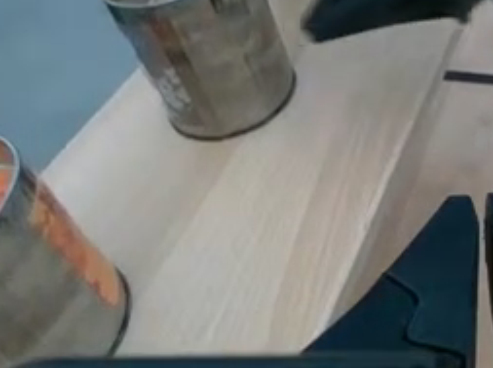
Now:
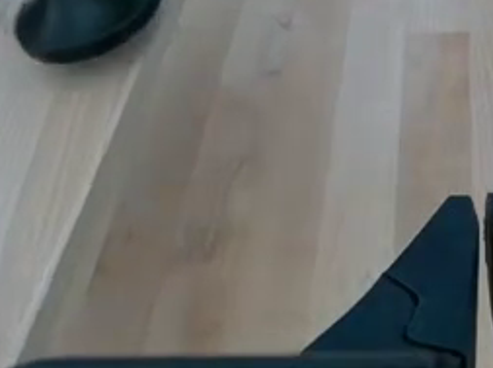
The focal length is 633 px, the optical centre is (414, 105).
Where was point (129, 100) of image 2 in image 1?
[389, 187]
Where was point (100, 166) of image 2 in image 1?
[362, 245]
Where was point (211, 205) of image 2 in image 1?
hidden
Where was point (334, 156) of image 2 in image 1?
out of view
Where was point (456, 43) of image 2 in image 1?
out of view
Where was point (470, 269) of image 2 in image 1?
on the gripper
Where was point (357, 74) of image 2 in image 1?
out of view
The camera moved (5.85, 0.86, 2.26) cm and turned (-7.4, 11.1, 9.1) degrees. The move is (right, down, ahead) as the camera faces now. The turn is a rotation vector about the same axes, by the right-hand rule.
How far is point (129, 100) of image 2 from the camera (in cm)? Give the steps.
Same point in image 1: (389, 187)
Lens distortion: small
Corrected for the turn = (389, 187) rotated by (7.4, -11.1, -9.1) degrees = (272, 119)
Shift in x = 272 − 129 = 143 px
Pixels from centre = 272 − 414 = -142 px
Depth = (focal length × move right − pixels from centre × move ahead) ÷ shift = (633 × 5.85 − (-142) × 2.26) ÷ 143 = (3703.05 − (-320.92)) ÷ 143 = 4023.97 ÷ 143 = 28.1 cm
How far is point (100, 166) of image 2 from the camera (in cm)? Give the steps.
Same point in image 1: (362, 245)
Lens distortion: small
Corrected for the turn = (362, 245) rotated by (7.4, -11.1, -9.1) degrees = (255, 181)
Shift in x = 255 − 100 = 155 px
Pixels from centre = 255 − 414 = -159 px
Depth = (focal length × move right − pixels from centre × move ahead) ÷ shift = (633 × 5.85 − (-159) × 2.26) ÷ 155 = (3703.05 − (-359.34)) ÷ 155 = 4062.39 ÷ 155 = 26.2 cm
